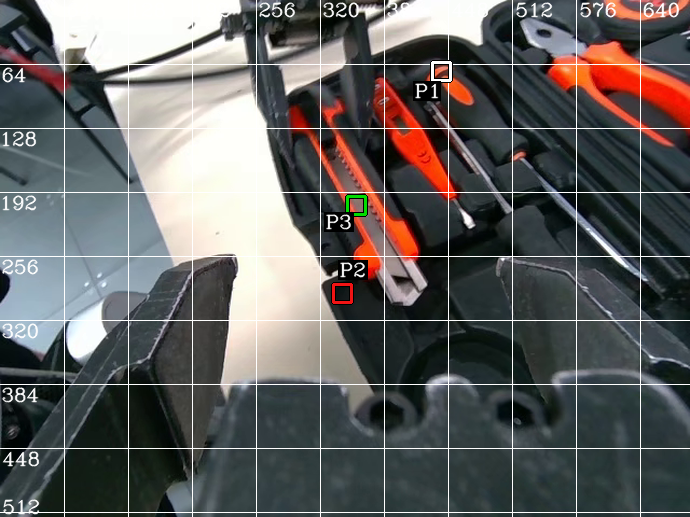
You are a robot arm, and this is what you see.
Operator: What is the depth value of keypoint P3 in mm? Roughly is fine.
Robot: Approximately 204 mm.
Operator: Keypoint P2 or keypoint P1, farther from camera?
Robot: Keypoint P1 is more distant.
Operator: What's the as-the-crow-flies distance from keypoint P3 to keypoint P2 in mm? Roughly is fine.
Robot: My estimate is 44 mm.
